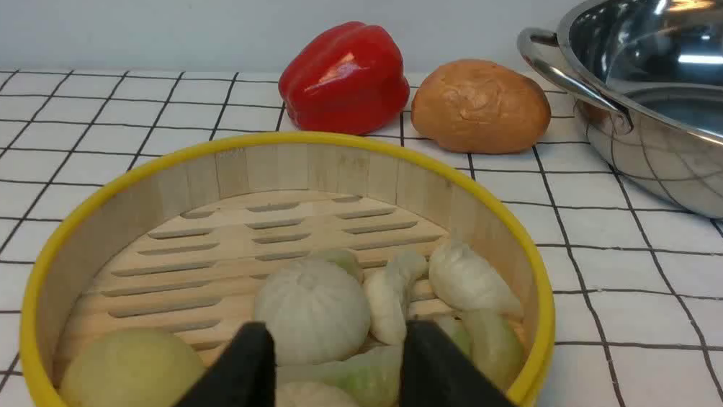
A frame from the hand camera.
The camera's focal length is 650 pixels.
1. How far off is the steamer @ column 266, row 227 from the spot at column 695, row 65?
Approximately 390 mm.
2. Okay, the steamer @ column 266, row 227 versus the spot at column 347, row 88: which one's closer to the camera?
The steamer @ column 266, row 227.
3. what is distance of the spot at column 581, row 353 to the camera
Approximately 319 mm.
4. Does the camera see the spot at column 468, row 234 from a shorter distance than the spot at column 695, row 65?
Yes.
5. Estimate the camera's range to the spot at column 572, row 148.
Approximately 475 mm.
